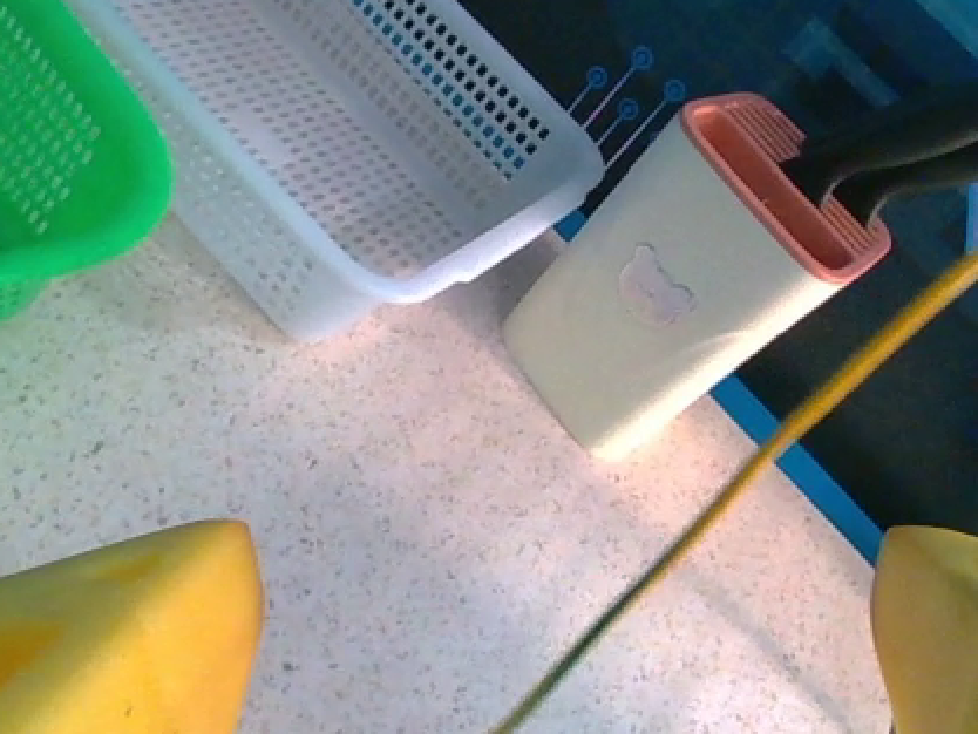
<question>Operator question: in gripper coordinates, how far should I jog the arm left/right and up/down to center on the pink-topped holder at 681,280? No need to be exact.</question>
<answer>Right: 65mm / down: 180mm</answer>
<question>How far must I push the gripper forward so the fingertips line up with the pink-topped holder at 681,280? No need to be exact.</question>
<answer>Roughly 380mm</answer>
